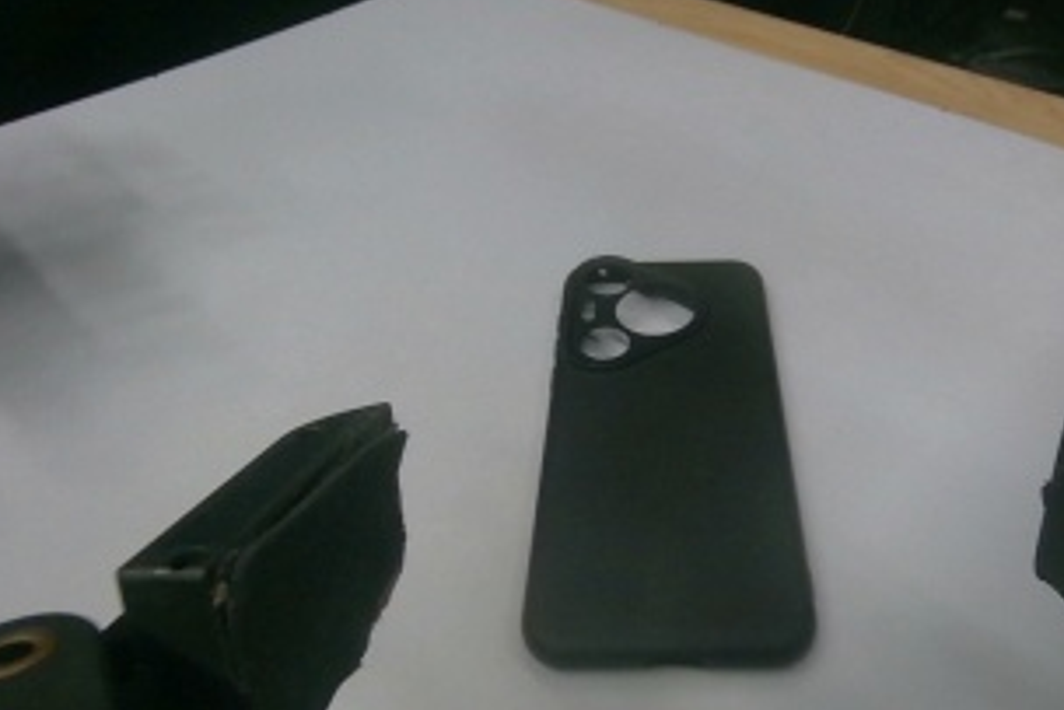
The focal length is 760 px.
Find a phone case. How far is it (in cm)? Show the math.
Pixel: (666, 466)
Endpoints: (544, 461), (789, 461)
Apparent size = 789 - 544 = 245 px
Physical size ≈ 7.5 cm
Depth = focal length * physical size / apparent size = 760 * 7.5 / 245 = 23.3 cm
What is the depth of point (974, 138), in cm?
37.8
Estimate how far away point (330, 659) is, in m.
0.075
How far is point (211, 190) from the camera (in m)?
0.373
